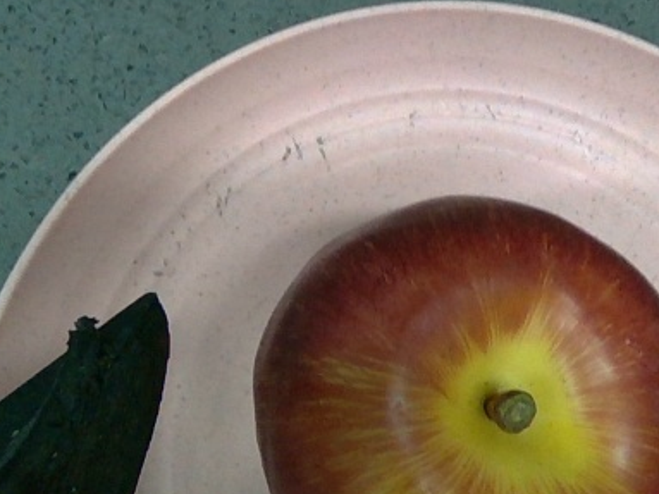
Camera distance of the surface at (630,484) in centimeters? Use a full sentence. In camera coordinates, the surface at (630,484) has a depth of 9.9 cm.
Camera distance of the surface at (654,169) in centimeters? Use a full sentence. In camera coordinates, the surface at (654,169) has a depth of 18.1 cm.
Camera distance of the surface at (143,429) in centimeters? Use a full sentence. In camera coordinates, the surface at (143,429) has a depth of 9.6 cm.
Camera distance of the surface at (529,272) in centimeters? Use a full sentence. In camera coordinates, the surface at (529,272) has a depth of 10.6 cm.
Camera distance of the surface at (510,98) in centimeters? Use a full sentence. In camera coordinates, the surface at (510,98) has a depth of 18.6 cm.
